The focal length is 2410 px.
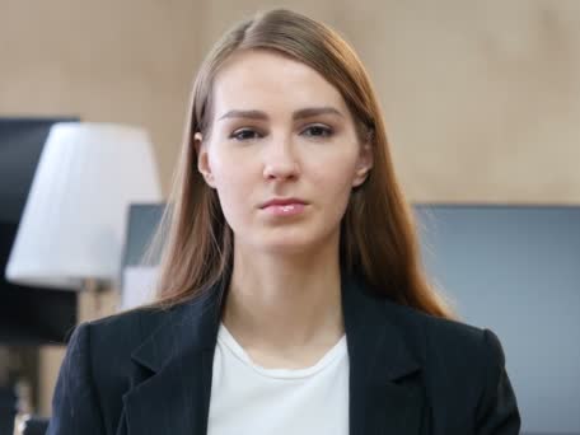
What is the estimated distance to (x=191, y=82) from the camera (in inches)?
457

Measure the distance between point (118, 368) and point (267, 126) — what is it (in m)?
0.40

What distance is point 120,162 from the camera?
6799 mm

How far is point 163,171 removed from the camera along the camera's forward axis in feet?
37.4

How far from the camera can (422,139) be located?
10.8 m

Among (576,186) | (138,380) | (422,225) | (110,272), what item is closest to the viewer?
(138,380)

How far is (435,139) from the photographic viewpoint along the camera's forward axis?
1074cm

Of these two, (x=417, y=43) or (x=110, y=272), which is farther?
(x=417, y=43)

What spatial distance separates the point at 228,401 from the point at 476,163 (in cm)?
734

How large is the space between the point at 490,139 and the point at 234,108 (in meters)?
7.31

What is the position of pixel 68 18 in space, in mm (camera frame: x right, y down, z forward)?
(-1003, -900, 10889)

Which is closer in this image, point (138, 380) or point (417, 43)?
point (138, 380)

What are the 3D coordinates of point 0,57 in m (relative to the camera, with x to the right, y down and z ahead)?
(-1.28, -0.71, 10.69)

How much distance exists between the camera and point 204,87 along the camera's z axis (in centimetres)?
344

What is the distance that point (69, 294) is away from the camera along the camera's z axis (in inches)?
246

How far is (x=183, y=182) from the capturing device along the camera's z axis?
358cm

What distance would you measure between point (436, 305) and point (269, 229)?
432 millimetres

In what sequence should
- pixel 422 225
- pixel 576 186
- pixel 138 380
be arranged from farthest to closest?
pixel 576 186, pixel 422 225, pixel 138 380

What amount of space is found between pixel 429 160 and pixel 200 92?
7.31m

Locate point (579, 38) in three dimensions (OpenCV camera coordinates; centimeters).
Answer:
(123, -76, 1026)

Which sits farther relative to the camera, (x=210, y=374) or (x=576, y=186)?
(x=576, y=186)

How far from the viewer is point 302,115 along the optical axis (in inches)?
128

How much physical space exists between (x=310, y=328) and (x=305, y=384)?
4.9 inches
